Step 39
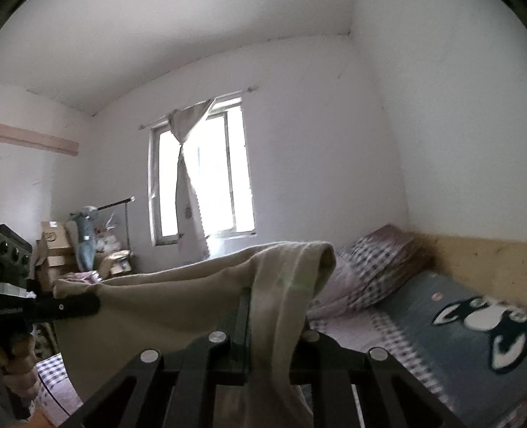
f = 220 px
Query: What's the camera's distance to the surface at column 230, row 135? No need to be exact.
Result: 1.8 metres
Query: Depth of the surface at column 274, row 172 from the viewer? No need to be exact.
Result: 1.6 metres
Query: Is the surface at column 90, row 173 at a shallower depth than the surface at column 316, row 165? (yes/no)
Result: no
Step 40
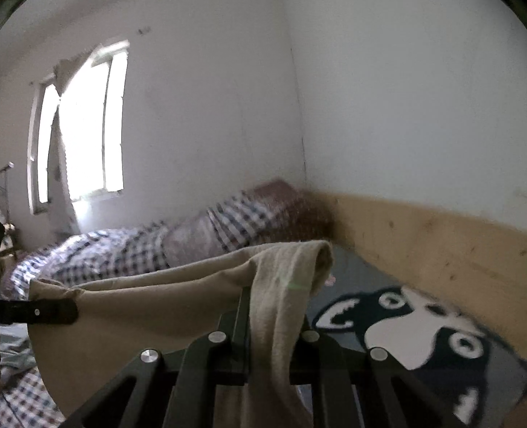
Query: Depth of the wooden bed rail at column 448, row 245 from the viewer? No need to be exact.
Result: 0.4 metres
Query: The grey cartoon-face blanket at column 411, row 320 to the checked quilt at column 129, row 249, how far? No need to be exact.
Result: 1.0 metres
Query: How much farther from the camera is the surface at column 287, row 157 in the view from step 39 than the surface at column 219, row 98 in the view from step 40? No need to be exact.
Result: 0.4 metres
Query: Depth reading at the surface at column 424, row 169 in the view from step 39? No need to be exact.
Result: 1.1 metres
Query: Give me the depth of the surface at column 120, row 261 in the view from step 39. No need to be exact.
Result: 1.6 metres
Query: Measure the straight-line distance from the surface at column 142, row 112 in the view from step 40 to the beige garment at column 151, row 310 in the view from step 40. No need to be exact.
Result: 1.4 metres
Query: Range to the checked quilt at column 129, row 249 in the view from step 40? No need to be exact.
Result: 0.8 metres
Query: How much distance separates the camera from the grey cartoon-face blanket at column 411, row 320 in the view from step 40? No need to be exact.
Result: 0.3 metres
